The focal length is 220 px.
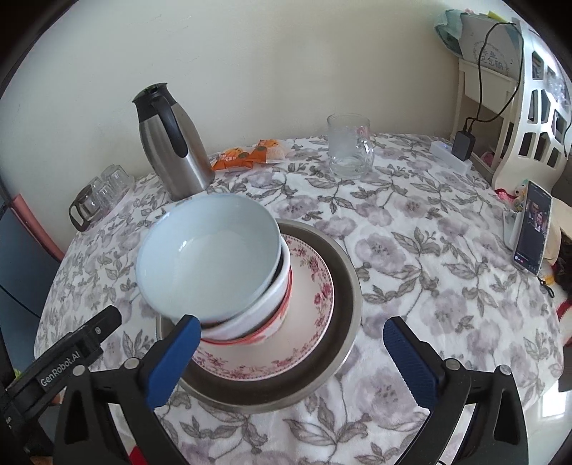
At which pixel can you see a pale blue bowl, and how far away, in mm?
[211,254], 169 mm

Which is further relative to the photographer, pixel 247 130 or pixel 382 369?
pixel 247 130

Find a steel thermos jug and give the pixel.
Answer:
(171, 142)

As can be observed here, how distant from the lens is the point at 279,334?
22.3 centimetres

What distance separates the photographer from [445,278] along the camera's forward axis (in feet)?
0.823

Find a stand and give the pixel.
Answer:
(511, 229)

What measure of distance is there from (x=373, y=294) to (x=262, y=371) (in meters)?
0.161

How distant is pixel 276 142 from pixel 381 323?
0.431m

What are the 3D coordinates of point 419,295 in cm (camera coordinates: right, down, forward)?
(16.8, 5.6, 24.7)

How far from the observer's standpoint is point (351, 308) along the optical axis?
19.5cm

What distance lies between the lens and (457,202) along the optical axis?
329mm

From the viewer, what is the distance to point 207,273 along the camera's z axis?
0.156 meters

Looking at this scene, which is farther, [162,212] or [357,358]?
[162,212]

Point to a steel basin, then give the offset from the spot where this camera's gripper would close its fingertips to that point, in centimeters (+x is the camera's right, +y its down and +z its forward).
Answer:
(346, 286), offset (5.5, -0.3, 8.3)

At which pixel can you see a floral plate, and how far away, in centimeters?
(307,322), 22.2 centimeters

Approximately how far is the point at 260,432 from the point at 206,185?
1.568 ft

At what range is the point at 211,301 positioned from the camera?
0.446 feet

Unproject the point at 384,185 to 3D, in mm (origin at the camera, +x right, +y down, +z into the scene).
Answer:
(179, -126, 378)

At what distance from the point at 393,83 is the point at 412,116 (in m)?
0.123

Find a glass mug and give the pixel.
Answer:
(348, 146)

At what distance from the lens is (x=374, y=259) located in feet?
0.953

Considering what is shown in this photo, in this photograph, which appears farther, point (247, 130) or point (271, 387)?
point (247, 130)

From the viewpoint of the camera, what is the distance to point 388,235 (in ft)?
1.018
